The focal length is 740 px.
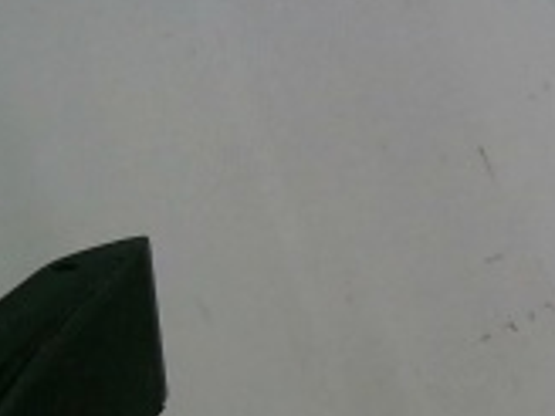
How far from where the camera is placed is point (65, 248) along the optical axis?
0.937ft

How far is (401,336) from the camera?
27.4 centimetres

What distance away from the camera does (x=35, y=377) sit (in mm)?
72

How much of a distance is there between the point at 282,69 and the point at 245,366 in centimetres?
11.9

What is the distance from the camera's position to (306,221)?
28.7 cm

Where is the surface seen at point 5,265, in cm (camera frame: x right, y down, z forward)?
(-9.5, 2.1, 28.4)

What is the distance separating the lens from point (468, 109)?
29.8 cm

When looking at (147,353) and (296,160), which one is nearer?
(147,353)

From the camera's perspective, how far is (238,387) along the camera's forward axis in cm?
27.1

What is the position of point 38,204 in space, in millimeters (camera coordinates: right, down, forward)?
(-85, -1, 290)

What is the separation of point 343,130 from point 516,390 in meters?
0.12

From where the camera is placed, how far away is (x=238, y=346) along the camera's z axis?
0.28 m

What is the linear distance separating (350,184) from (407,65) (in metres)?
0.06

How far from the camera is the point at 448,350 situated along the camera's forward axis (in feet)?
0.89

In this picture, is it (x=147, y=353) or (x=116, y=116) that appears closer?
(x=147, y=353)

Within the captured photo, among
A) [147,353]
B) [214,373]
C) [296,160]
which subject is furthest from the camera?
[296,160]

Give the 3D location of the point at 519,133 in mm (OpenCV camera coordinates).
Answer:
(101, -31, 295)

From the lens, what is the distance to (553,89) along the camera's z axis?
0.984 ft

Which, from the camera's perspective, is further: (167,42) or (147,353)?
(167,42)

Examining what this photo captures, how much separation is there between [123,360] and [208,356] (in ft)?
0.62

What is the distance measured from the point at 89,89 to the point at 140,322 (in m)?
0.22

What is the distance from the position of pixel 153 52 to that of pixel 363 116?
86mm

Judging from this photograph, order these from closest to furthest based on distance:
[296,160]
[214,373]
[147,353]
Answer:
[147,353]
[214,373]
[296,160]
